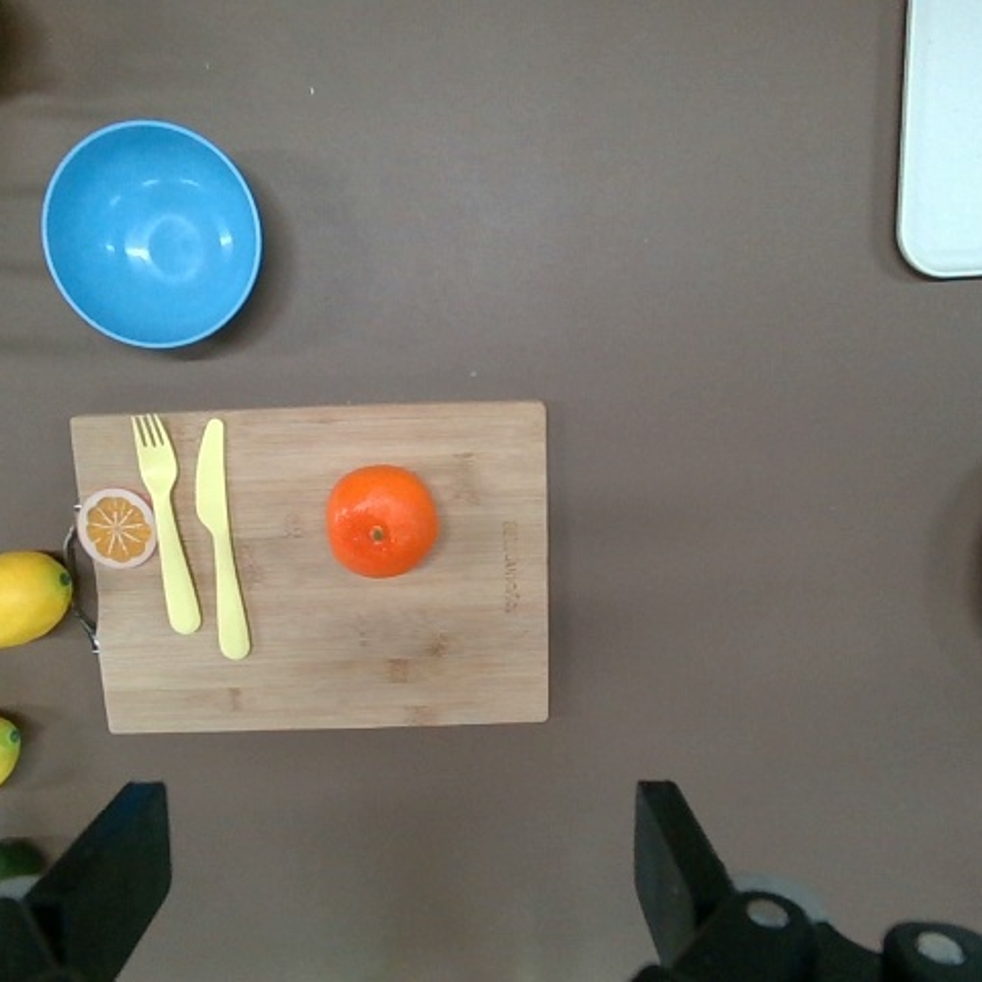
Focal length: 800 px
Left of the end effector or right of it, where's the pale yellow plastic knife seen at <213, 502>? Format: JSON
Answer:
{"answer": "left"}
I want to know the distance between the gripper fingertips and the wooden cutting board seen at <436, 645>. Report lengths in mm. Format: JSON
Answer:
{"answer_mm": 418}
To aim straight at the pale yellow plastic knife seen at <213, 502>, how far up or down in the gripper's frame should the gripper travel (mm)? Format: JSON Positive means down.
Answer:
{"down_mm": -26}
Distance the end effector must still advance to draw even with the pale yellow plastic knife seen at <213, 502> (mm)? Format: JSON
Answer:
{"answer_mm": 394}
